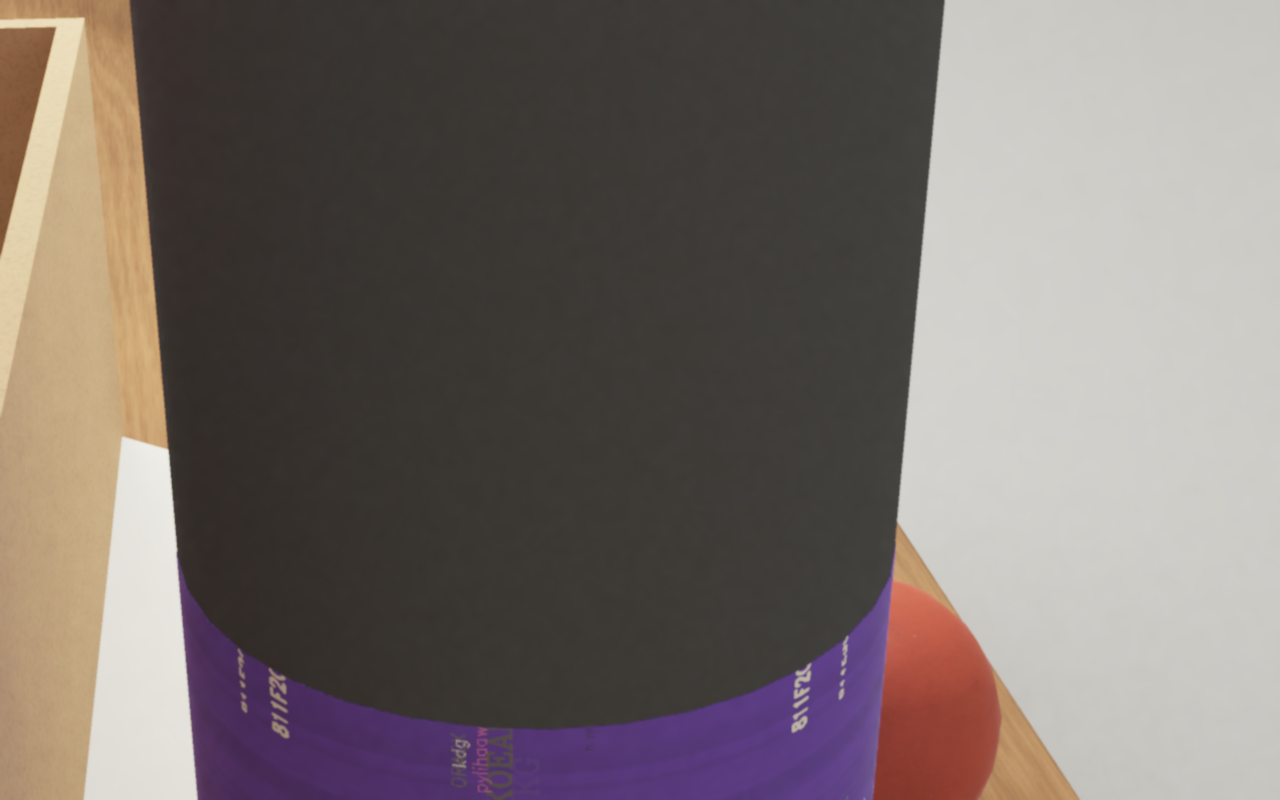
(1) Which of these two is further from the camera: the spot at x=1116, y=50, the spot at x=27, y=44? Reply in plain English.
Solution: Comparing the spot at x=27, y=44 and the spot at x=1116, y=50, the more distant object is the spot at x=1116, y=50.
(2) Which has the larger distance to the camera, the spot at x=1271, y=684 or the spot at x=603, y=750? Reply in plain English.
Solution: Between the spot at x=1271, y=684 and the spot at x=603, y=750, the greater distance from the camera belongs to the spot at x=1271, y=684.
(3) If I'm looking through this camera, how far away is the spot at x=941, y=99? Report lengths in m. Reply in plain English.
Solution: The spot at x=941, y=99 has a depth from the camera of 2.914 m.
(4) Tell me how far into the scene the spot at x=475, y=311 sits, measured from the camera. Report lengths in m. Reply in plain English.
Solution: In camera coordinates, the spot at x=475, y=311 has a depth of 0.211 m.
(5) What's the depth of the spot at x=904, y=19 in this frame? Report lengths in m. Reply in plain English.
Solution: From the lens, the spot at x=904, y=19 is about 0.219 m away.
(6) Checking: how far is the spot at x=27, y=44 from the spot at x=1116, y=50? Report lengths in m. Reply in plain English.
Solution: Measured in 3D, the distance from the spot at x=27, y=44 to the spot at x=1116, y=50 is 2.720 m.
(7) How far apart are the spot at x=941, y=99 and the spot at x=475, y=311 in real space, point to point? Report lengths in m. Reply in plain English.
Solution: The real-world distance between the spot at x=941, y=99 and the spot at x=475, y=311 is approximately 2.763 m.
